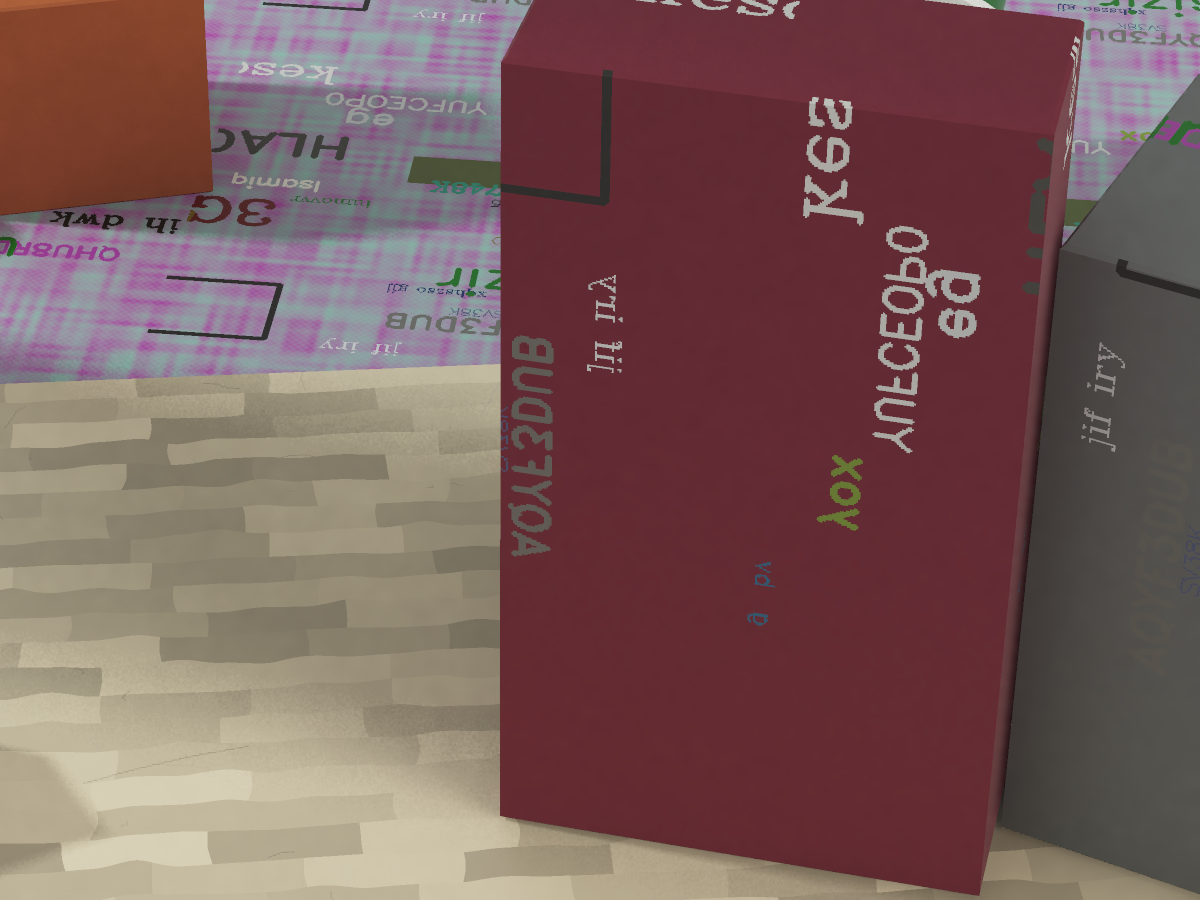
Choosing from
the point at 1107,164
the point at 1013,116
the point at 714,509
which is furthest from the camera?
the point at 1107,164

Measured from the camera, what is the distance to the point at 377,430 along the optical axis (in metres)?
0.823

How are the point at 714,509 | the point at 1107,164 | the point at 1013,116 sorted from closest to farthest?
the point at 1013,116, the point at 714,509, the point at 1107,164

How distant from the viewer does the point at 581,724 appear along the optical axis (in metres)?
0.702

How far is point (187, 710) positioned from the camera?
29.33 inches

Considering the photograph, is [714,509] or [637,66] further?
[714,509]

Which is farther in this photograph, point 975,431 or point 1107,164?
point 1107,164

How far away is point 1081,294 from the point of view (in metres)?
0.648

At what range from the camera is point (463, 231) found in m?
0.892

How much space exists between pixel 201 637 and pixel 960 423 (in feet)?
0.620

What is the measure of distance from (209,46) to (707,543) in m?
0.334

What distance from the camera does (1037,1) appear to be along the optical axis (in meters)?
0.987

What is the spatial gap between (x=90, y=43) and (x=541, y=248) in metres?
0.260

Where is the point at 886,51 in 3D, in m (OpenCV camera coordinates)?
(0.047, -0.066, 0.629)

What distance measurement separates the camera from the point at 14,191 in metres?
0.891

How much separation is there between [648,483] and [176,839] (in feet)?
0.393

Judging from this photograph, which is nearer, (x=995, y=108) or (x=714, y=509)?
(x=995, y=108)

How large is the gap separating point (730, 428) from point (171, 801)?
0.142 m

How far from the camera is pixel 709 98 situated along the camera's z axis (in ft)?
2.034

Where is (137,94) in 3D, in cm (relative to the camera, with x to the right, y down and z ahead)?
(-10.7, -8.2, 88.4)

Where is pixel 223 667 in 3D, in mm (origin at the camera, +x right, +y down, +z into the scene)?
(-75, 43, 756)

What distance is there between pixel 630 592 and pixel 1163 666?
0.096m

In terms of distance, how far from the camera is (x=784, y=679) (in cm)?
68.5
